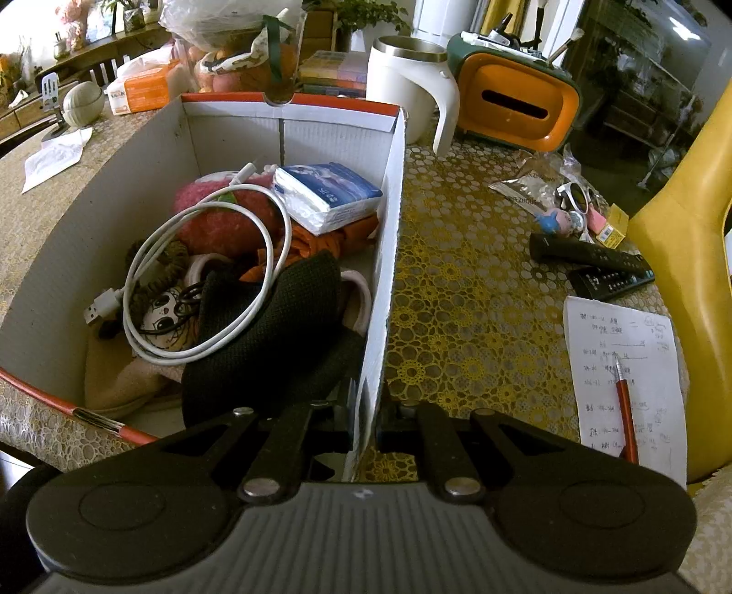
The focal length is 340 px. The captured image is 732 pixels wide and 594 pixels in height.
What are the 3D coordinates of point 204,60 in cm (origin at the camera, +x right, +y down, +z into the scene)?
(-24.0, -36.7, 37.3)

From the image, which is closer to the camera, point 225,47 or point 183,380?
point 183,380

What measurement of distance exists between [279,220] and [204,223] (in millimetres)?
51

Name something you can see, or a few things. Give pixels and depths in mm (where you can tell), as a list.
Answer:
- cardboard box (389,256)
- red pen (625,402): 228 mm
- coiled white cable (206,283)
- white mug (407,87): 323 mm
- blue tissue pack (327,194): 208 mm

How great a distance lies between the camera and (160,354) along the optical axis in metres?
0.16

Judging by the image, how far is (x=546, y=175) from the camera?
351 mm

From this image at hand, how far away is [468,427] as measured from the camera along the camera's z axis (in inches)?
3.09

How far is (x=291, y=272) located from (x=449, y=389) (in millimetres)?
140

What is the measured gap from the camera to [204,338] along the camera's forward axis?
0.554 feet

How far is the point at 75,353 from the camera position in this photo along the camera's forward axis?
167 millimetres

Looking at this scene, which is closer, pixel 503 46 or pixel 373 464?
pixel 373 464

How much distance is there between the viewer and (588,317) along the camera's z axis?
0.27 meters

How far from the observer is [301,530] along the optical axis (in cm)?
4.4

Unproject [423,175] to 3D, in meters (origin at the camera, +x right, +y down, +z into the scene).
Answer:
(0.068, -0.149, 0.369)

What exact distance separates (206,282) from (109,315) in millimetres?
72

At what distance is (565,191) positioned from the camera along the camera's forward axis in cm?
33.1

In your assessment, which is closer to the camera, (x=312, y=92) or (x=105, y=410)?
(x=105, y=410)

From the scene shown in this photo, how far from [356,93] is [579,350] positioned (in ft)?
1.53
